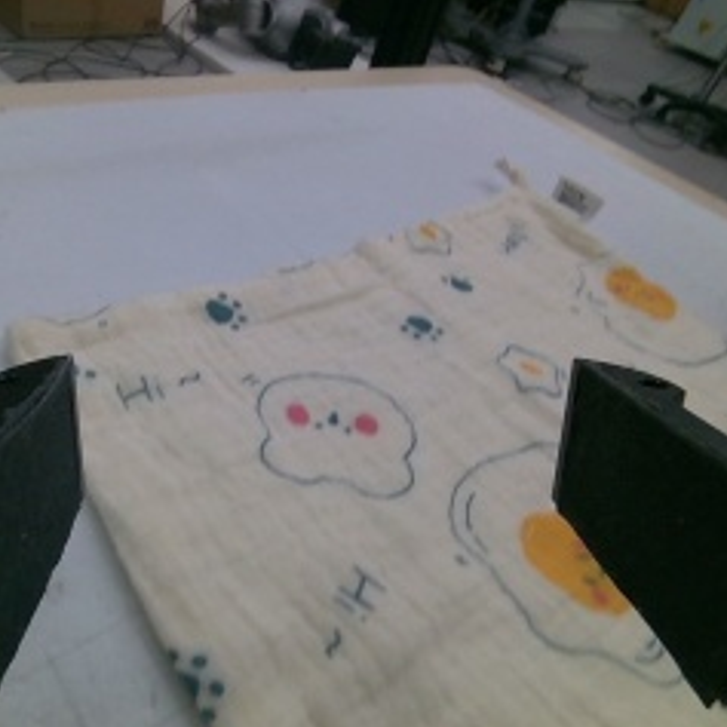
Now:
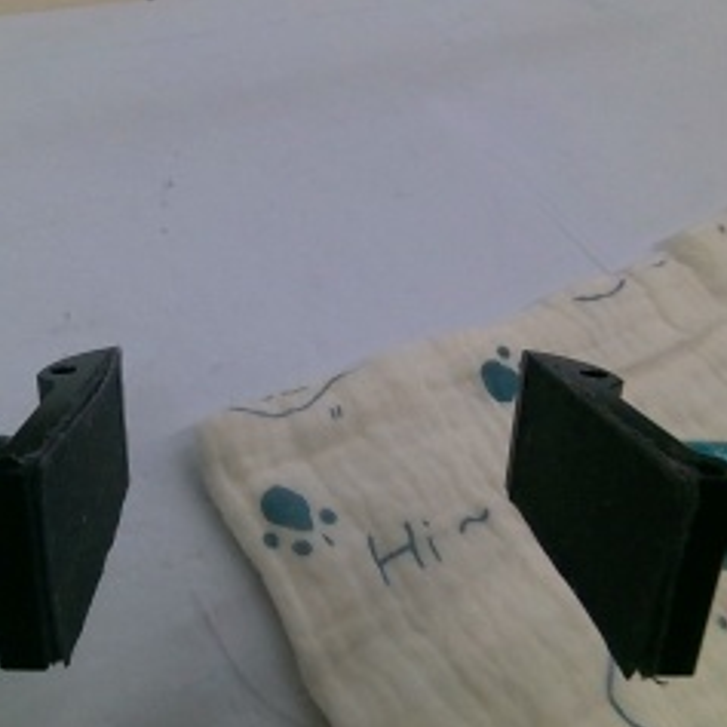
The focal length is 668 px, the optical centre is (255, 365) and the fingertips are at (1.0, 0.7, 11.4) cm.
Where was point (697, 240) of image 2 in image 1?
[372, 244]
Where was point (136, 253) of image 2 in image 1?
out of view
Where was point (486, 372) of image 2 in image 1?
[209, 307]
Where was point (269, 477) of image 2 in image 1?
[53, 354]
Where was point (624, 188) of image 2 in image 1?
[326, 215]
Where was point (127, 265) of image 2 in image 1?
out of view
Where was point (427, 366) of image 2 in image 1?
[169, 302]
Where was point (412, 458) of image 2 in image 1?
[152, 348]
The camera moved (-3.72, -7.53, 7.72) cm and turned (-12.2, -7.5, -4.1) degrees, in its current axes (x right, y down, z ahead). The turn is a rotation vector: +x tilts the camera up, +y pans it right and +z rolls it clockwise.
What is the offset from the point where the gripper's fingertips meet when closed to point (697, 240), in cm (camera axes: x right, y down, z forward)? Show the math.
Same point in image 1: (372, 244)
Lens distortion: small
Without the rotation = (372, 244) rotated by (12.2, 7.5, 4.1) degrees = (491, 95)
Parallax in x = 491 - 697 = -206 px
Pixels from centre = 491 - 255 = 236 px
Depth = (focal length * move right - pixels from centre * move ahead) / parallax = (668 * (-3.72) - 236 * 7.72) / (-206) = (-2484.96 - 1821.92) / (-206) = -4306.88 / (-206) = 20.9 cm
Right of the camera ~ 14.0 cm
Down from the camera ~ -3.9 cm
Offset = (right, down, depth) - fingertips = (14.0, -3.9, 20.9) - (1.0, 0.7, 11.4) = (13.0, -4.6, 9.5) cm
Between the fingers? no
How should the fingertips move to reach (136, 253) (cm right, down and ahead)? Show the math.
Same point in image 1: out of view, so can't triangulate
Depth by eye ~ 16.7 cm
Right of the camera = (x - centre x) * depth / focal length = (136 - 255) * 16.7 / 668 = -3.0 cm
Down from the camera = (y - centre y) * depth / focal length = (253 - 365) * 16.7 / 668 = -2.8 cm
Offset = (right, down, depth) - fingertips = (-3.0, -2.8, 16.7) - (1.0, 0.7, 11.4) = (-4.0, -3.5, 5.3) cm
Between the fingers? no
